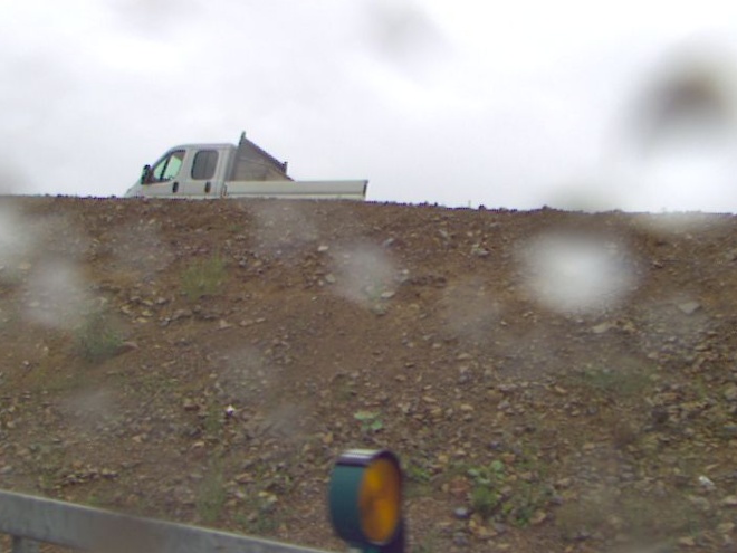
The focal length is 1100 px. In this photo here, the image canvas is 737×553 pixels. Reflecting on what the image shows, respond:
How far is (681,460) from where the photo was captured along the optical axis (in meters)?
9.35

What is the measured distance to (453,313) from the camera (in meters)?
12.8

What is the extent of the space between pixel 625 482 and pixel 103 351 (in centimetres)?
673

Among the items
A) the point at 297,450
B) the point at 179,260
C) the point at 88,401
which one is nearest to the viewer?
the point at 297,450

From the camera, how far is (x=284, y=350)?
1246 centimetres

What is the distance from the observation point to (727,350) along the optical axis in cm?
1106

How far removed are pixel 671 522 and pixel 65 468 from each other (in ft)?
18.3

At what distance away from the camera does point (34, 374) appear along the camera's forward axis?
1289 cm

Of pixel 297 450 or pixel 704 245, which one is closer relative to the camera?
pixel 297 450

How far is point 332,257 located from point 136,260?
2991mm

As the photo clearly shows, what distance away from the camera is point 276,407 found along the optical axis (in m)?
11.2

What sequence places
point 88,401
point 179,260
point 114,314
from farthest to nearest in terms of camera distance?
point 179,260 > point 114,314 > point 88,401

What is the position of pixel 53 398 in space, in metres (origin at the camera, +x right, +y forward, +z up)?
(-3.54, 12.22, -1.30)

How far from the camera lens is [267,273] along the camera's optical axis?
580 inches

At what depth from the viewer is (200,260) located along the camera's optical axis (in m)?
15.4

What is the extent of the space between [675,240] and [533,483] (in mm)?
5582

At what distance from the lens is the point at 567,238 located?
1452 centimetres

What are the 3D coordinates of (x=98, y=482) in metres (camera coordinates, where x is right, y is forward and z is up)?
(-2.48, 9.89, -1.80)

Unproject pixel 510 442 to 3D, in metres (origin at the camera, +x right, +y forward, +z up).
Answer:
(1.28, 9.83, -1.43)

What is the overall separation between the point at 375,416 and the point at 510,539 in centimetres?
260

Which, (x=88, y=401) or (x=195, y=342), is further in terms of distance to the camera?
(x=195, y=342)

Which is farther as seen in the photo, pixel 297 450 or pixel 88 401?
pixel 88 401

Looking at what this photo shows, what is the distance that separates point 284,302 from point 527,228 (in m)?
3.60
